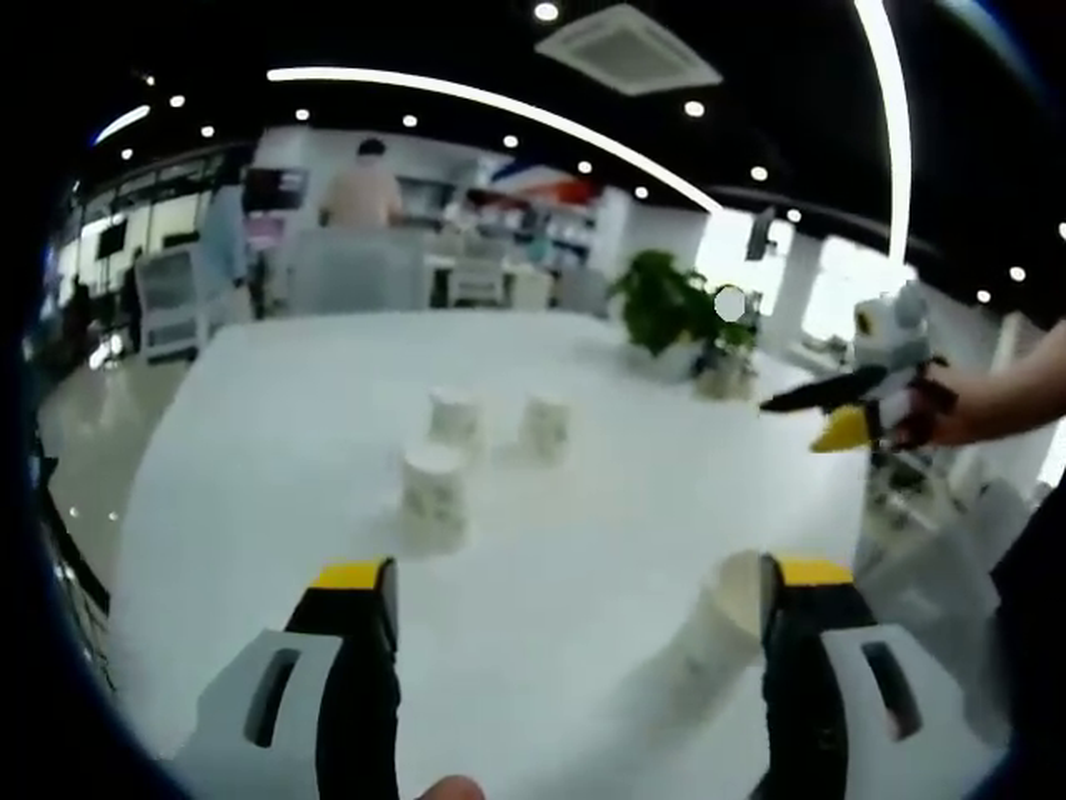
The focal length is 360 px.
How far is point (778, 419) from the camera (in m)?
0.787
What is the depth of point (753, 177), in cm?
364.5
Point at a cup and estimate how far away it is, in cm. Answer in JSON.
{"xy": [545, 424], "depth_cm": 39.4}
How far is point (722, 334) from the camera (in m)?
0.772
